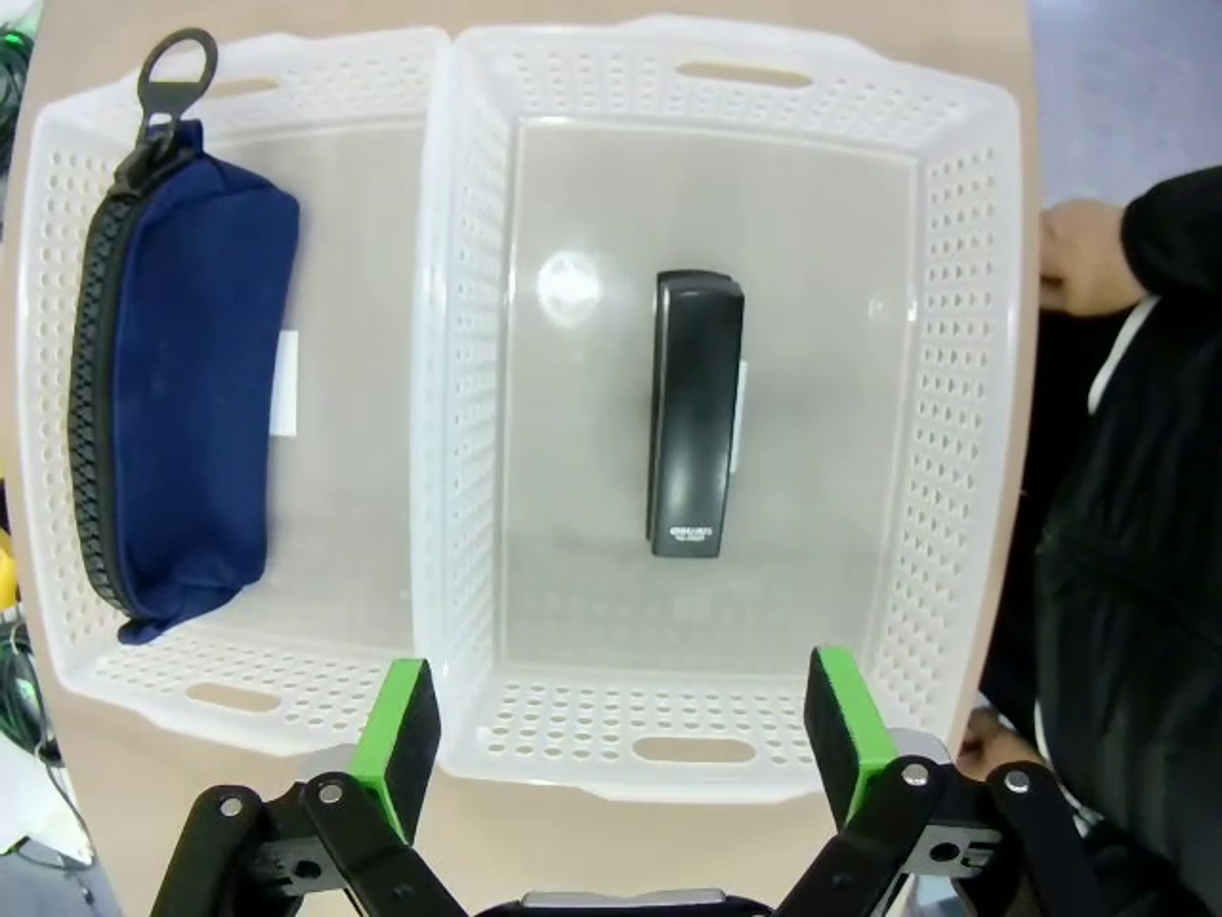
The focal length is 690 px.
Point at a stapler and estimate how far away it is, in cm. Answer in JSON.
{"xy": [697, 440], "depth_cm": 25.9}
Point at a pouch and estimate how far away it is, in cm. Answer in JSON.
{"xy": [178, 383], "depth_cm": 25.2}
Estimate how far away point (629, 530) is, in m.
0.317
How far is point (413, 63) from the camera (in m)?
0.226
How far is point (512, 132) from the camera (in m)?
0.282
